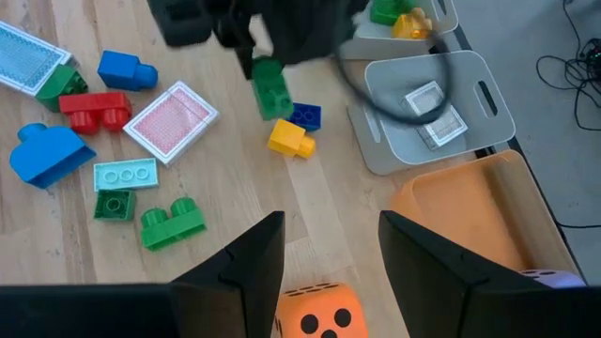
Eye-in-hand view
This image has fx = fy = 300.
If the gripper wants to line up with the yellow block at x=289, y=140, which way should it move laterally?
left
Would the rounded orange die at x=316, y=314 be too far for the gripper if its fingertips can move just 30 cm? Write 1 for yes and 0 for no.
0
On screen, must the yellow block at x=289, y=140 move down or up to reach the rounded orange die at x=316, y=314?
down
